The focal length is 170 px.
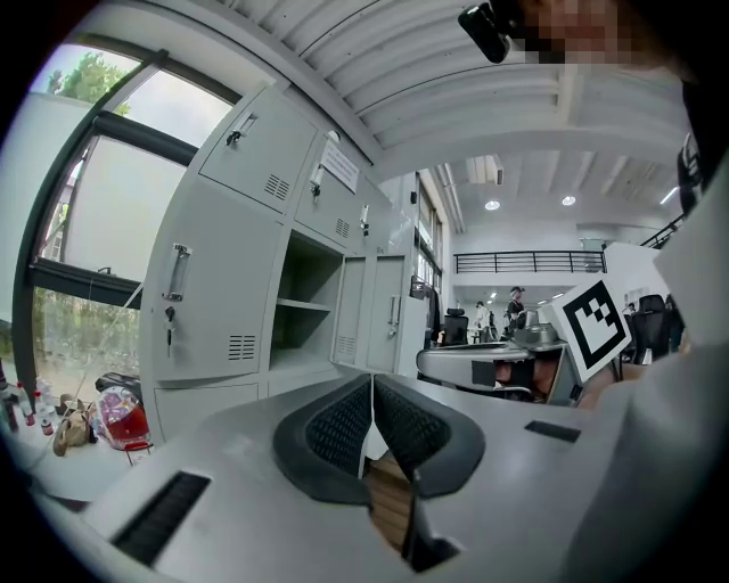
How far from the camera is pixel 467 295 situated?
564.5 centimetres

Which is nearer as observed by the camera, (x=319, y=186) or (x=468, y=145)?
(x=319, y=186)

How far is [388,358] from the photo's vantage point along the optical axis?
549mm

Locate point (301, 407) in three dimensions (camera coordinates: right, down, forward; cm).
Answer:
(-2.8, 5.0, 6.3)

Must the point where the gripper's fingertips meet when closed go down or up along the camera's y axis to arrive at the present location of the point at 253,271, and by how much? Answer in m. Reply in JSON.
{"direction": "up", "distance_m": 0.103}

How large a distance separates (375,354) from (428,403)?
20.78 inches

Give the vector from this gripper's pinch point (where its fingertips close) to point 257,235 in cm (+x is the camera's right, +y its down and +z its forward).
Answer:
(-29.0, -19.8, 28.1)

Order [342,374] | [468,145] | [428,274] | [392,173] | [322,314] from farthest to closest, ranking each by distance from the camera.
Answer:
[428,274]
[392,173]
[468,145]
[322,314]
[342,374]

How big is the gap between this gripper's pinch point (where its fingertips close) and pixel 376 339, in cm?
47.9

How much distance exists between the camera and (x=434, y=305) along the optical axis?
8.416 ft

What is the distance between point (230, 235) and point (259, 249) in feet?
0.266

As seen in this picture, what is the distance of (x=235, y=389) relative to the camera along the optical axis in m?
0.333

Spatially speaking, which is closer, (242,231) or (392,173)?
(242,231)

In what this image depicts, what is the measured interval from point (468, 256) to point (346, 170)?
6.467 m

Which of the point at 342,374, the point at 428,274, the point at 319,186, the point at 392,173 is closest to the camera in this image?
the point at 319,186

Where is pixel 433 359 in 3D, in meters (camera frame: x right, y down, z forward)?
(0.061, 0.064, 0.149)

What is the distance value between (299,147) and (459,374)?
2.369ft

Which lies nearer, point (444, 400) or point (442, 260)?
point (444, 400)

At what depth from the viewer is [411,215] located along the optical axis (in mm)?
2566

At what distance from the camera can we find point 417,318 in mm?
1144

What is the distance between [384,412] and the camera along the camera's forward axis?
89 millimetres

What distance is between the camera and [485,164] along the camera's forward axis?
3437mm

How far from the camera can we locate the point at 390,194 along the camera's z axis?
2001 millimetres

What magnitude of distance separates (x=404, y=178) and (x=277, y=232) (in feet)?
8.806

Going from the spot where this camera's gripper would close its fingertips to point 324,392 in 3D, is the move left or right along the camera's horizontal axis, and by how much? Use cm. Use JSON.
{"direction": "left", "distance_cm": 3.0}

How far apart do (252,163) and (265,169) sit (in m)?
0.043

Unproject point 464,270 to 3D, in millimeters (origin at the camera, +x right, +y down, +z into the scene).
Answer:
(3570, -768, 5870)
